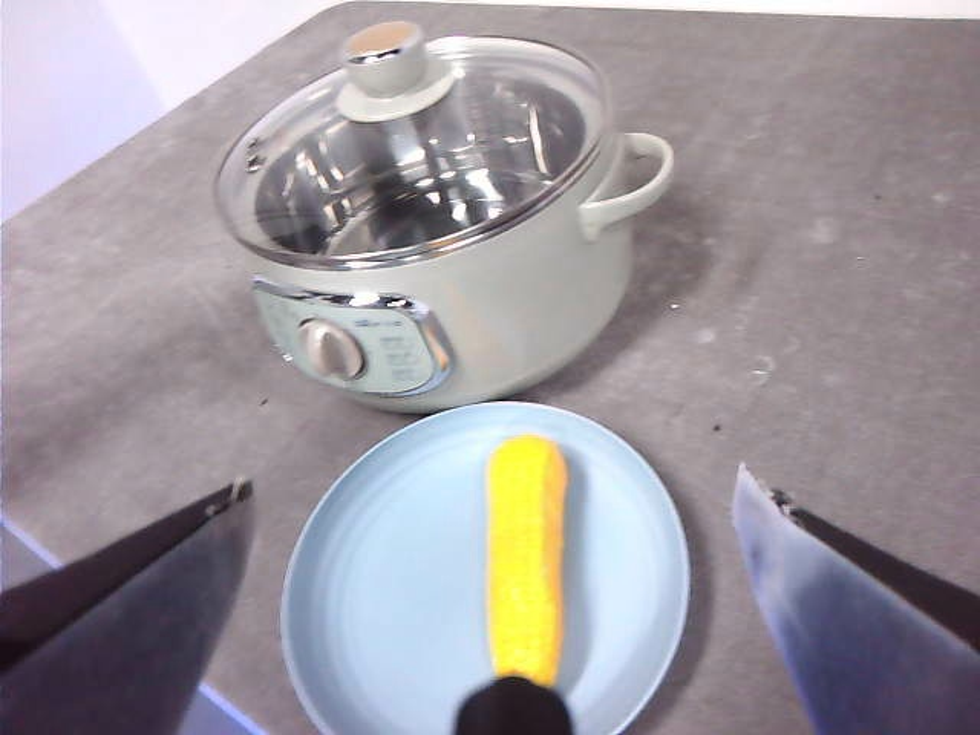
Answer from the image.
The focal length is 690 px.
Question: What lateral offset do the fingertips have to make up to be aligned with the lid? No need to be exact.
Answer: 0.06 metres left

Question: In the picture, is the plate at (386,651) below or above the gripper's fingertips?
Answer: below

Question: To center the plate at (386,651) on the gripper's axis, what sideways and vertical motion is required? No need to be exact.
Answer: 0.06 metres left and 0.18 metres down

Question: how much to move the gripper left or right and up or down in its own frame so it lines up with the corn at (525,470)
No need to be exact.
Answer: 0.01 metres right and 0.11 metres down

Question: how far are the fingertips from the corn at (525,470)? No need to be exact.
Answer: 0.22 metres

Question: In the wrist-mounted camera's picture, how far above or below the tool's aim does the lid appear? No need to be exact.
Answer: 0.04 metres up

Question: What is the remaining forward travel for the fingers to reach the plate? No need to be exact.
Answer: 0.15 metres

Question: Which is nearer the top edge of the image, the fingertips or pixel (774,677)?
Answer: the fingertips

